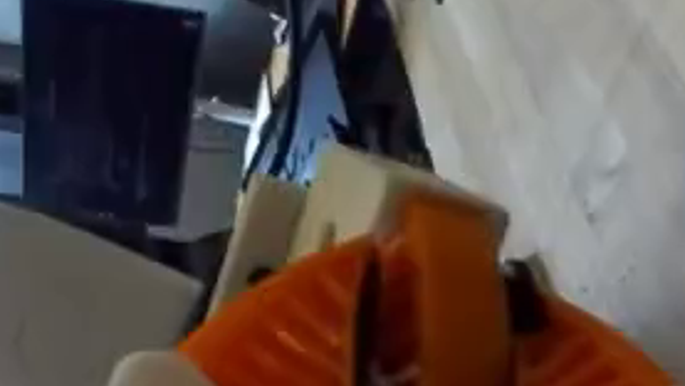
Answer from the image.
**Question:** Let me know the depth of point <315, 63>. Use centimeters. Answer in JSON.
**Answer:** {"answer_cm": 87.2}

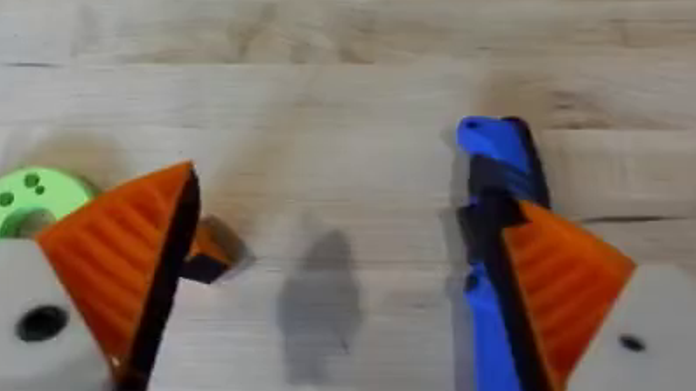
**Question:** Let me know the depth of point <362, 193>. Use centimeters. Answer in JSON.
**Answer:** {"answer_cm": 41.0}

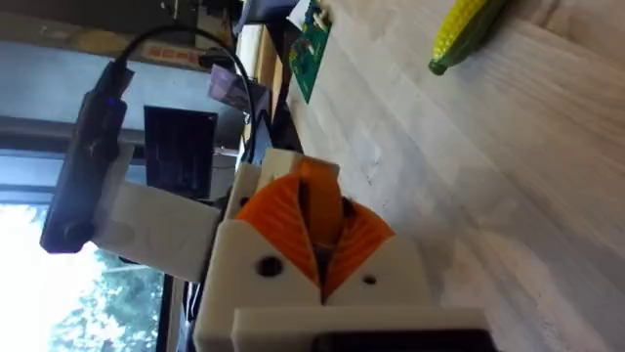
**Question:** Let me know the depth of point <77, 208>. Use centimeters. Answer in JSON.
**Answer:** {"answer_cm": 28.0}

